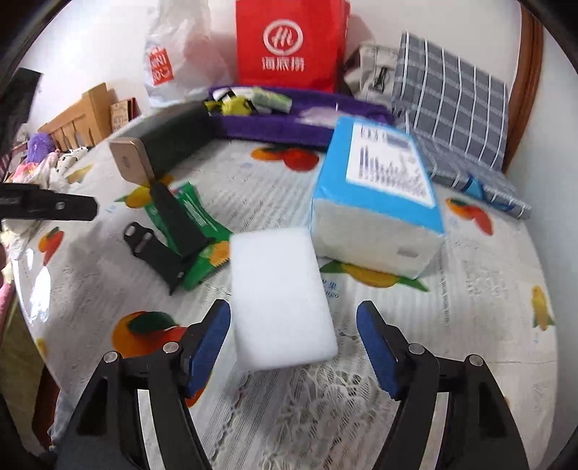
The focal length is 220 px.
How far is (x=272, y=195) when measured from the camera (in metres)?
0.21

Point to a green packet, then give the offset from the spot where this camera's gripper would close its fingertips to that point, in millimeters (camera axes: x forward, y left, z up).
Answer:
[202, 249], offset (23, 67, 34)

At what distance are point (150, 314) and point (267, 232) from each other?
0.335 feet

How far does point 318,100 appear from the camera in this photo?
1.226ft

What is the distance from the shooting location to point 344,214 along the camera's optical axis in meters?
0.13

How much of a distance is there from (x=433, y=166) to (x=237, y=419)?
0.32 metres

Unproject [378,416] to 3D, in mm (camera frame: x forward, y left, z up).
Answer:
(95, -49, -99)

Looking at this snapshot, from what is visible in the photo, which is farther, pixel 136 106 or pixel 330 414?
pixel 136 106

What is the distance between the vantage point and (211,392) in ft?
0.34

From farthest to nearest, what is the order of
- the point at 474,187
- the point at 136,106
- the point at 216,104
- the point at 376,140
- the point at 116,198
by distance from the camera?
the point at 136,106 > the point at 216,104 > the point at 474,187 > the point at 116,198 > the point at 376,140

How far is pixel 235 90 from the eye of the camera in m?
0.34

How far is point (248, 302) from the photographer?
0.12m

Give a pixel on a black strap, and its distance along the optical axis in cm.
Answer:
[177, 224], 16.4 cm

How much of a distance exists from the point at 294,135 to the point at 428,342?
25.7cm

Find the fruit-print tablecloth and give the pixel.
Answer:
[469,307]

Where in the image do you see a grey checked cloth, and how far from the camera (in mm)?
(451, 108), 265 mm

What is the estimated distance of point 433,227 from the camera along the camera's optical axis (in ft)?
0.38

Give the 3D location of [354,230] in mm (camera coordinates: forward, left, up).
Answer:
(133, -37, 10)

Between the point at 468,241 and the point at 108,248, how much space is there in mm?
364

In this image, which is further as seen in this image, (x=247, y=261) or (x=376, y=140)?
(x=376, y=140)

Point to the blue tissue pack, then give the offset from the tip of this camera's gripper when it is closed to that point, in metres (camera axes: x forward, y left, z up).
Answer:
(379,188), offset (-0.001, -0.052, 0.072)

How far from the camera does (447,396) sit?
0.10m
